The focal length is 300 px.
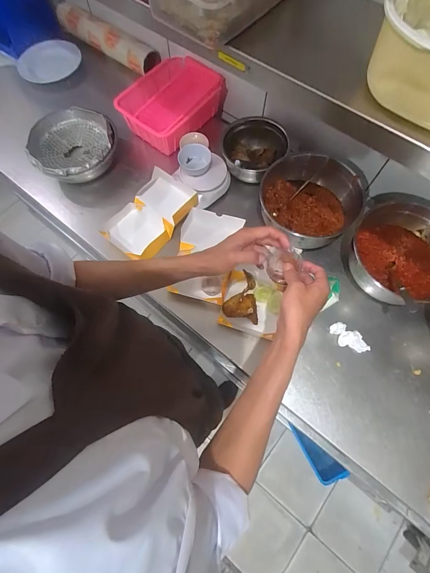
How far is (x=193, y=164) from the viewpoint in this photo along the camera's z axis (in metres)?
0.866

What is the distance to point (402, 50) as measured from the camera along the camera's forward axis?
1.107 ft

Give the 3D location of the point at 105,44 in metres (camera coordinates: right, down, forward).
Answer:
(-0.406, -0.899, 1.101)

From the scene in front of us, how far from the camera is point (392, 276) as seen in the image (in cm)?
74.7

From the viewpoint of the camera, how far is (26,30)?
3.308 feet

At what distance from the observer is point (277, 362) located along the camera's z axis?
1.357 ft

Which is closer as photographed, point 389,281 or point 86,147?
point 389,281

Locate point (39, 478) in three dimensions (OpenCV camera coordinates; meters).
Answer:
(-0.099, 0.108, 0.166)

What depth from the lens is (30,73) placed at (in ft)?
3.620

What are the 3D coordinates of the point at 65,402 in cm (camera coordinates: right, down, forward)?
(-10.4, 8.1, 20.6)

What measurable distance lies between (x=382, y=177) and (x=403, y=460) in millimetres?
722

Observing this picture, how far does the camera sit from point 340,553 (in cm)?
125.0

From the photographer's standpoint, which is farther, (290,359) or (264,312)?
(264,312)

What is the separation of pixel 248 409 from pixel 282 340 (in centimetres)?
10.6

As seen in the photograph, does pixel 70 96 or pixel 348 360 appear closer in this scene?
pixel 348 360

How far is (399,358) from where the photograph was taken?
0.725 meters

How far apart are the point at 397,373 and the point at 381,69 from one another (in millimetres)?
630

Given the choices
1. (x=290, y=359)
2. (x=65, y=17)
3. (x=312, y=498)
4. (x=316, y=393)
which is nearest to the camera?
(x=290, y=359)

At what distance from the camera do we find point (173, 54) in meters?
0.995

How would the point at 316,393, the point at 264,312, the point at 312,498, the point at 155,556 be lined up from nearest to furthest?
the point at 155,556
the point at 316,393
the point at 264,312
the point at 312,498

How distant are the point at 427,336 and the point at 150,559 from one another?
81.0cm

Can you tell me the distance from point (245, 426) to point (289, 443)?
118.1cm

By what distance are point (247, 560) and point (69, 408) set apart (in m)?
1.565
